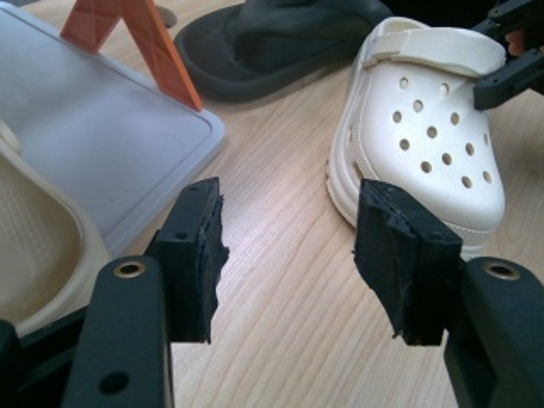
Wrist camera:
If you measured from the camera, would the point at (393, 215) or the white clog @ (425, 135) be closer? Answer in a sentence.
The point at (393, 215) is nearer.
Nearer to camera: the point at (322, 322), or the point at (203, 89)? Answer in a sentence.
That's the point at (322, 322).
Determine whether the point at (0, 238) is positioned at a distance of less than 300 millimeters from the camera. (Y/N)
Y
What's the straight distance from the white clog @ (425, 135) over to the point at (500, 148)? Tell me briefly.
Close to 171 millimeters.
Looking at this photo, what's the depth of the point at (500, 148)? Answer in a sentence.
It's about 364 millimeters away.
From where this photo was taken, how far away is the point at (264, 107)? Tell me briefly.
Somewhere near 325 millimeters.
